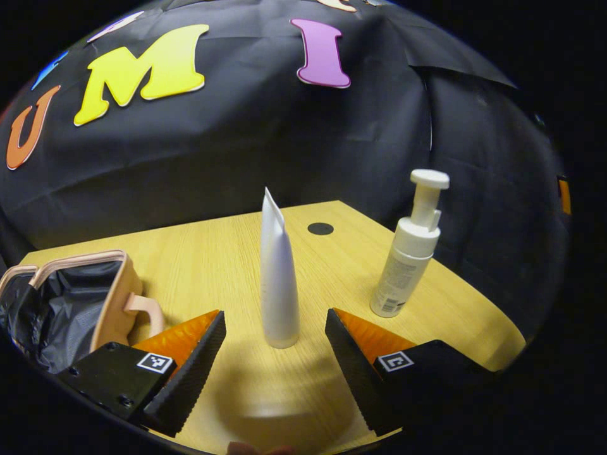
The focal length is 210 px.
camera range to the spot at (426, 127) (centimetres): 58.0
white pump bottle position in the image: (410, 249)
